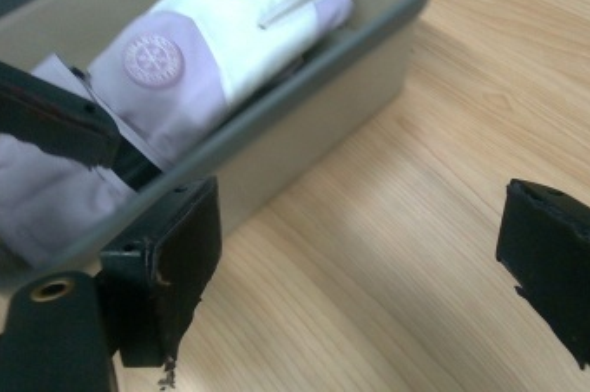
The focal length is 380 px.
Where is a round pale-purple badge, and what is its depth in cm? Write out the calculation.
Location: (153, 54)
Endpoints: (124, 61), (183, 61)
Span in the image = 183 − 124 = 59 px
Real span ≈ 3.1 cm
Depth = focal length × real span ÷ span in the image = 380 × 3.1 ÷ 59 = 20.0 cm
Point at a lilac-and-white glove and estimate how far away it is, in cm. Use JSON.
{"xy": [231, 25], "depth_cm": 21.0}
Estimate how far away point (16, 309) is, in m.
0.057
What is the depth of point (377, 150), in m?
0.249
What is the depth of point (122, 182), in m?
0.183
